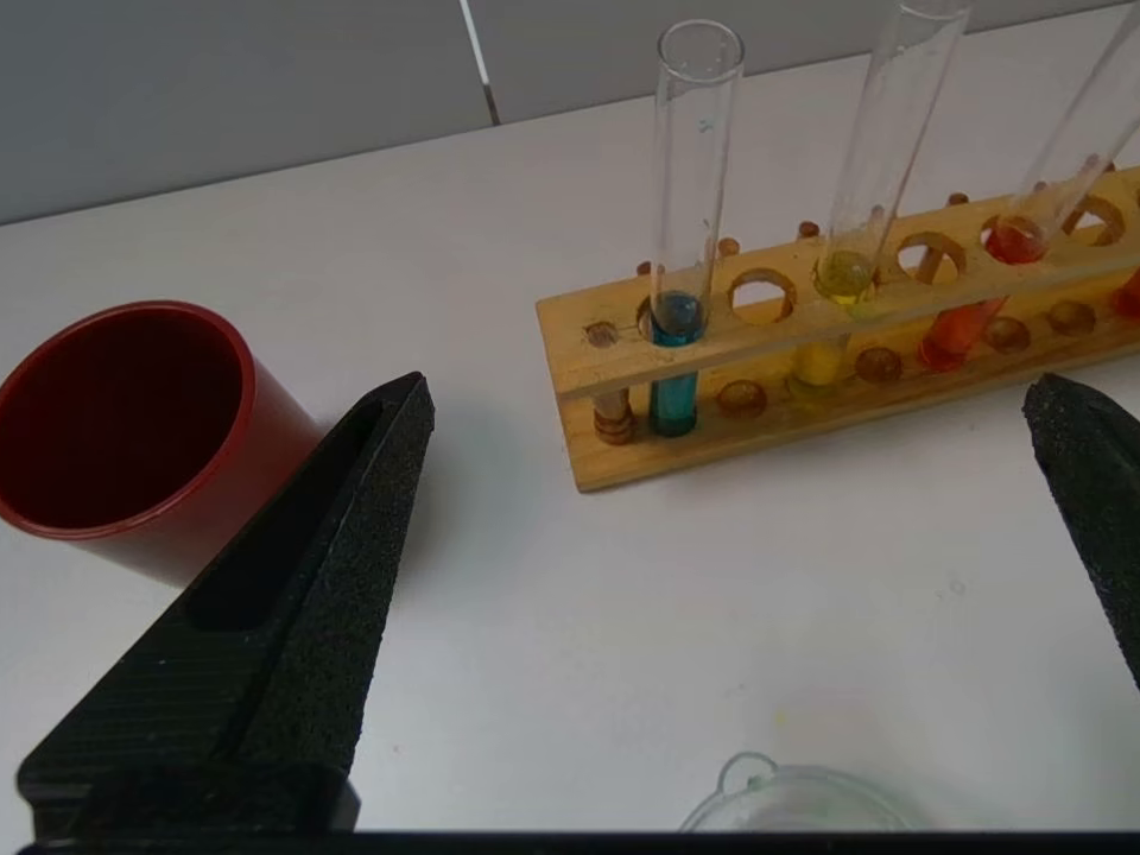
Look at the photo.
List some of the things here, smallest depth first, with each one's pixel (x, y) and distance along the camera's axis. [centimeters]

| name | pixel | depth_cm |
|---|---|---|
| glass test tube | [701, 61] | 16.2 |
| glass test tube | [909, 61] | 17.0 |

